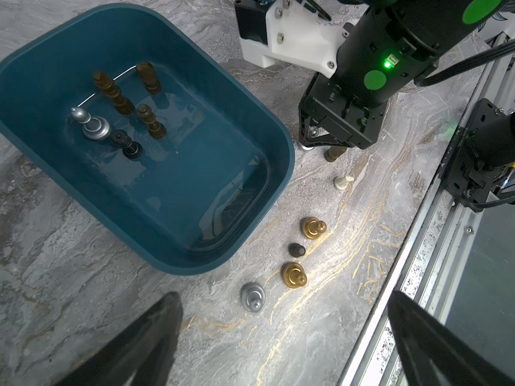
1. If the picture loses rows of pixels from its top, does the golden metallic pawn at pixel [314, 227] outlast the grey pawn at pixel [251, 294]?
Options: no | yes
no
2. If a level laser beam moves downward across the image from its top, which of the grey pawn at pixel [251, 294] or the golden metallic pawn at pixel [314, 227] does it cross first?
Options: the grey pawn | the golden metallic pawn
the golden metallic pawn
